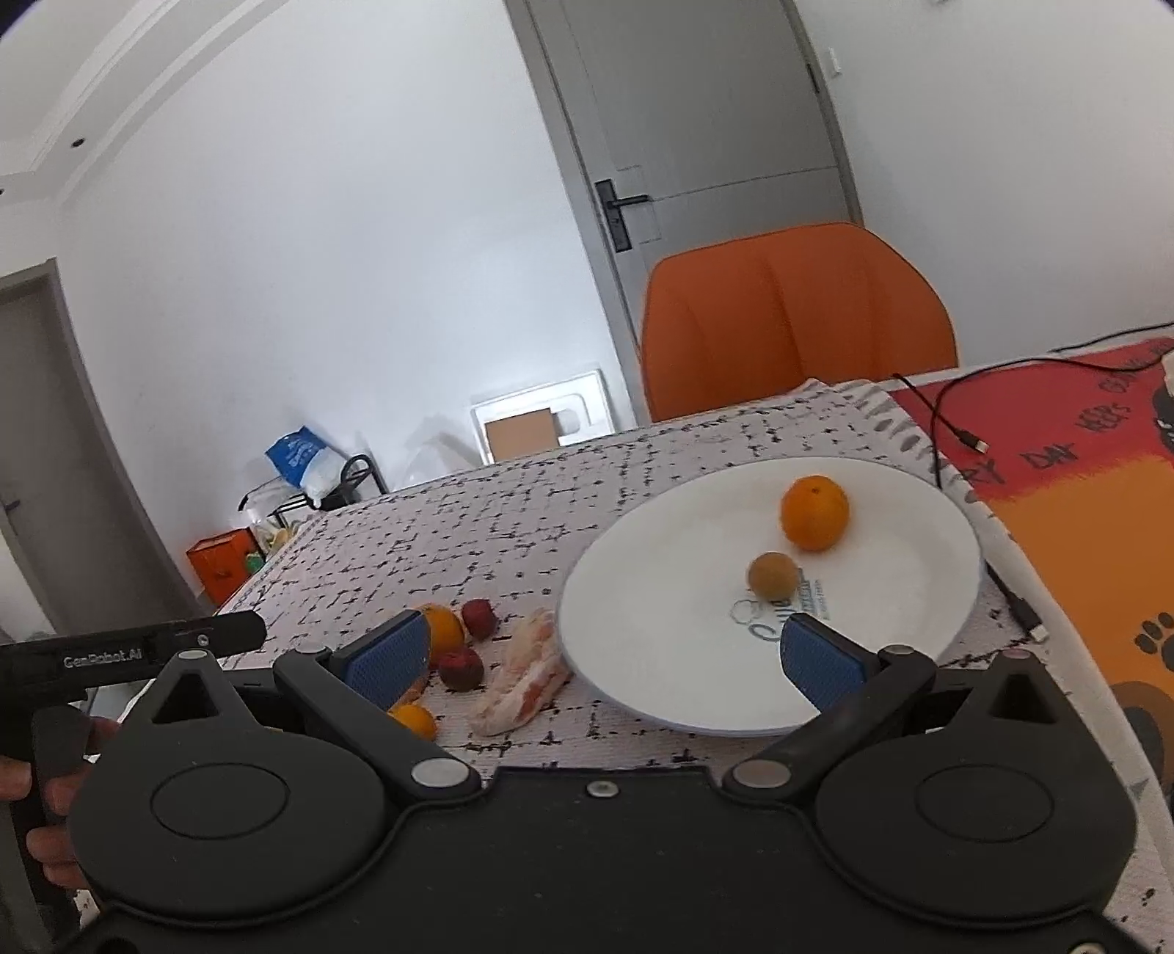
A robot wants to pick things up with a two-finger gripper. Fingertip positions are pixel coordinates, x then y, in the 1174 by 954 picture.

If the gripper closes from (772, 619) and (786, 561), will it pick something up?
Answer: Yes

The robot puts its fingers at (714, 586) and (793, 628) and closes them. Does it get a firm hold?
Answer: No

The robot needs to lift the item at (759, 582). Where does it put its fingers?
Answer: [[740, 567], [820, 605]]

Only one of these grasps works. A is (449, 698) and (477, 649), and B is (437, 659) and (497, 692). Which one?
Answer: A

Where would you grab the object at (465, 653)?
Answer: [[448, 698], [480, 650]]

